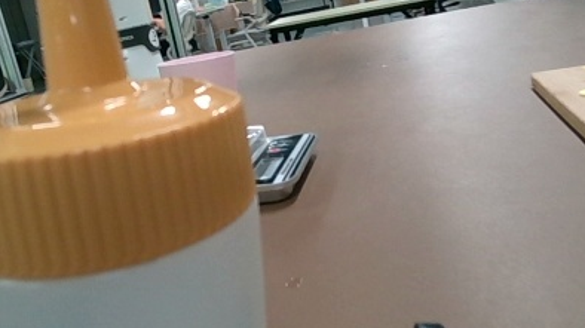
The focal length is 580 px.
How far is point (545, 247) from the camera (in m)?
0.33
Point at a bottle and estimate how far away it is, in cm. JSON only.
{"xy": [100, 204], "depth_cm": 8.7}
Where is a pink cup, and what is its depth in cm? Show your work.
Pixel: (216, 69)
Endpoints: (159, 70), (235, 70)
Size in the image = 235 − 159 = 76 px
True size ≈ 7.2 cm
Depth = focal length × true size ÷ size in the image = 580 × 7.2 ÷ 76 = 54.9 cm
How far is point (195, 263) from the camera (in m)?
0.10
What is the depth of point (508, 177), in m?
0.44
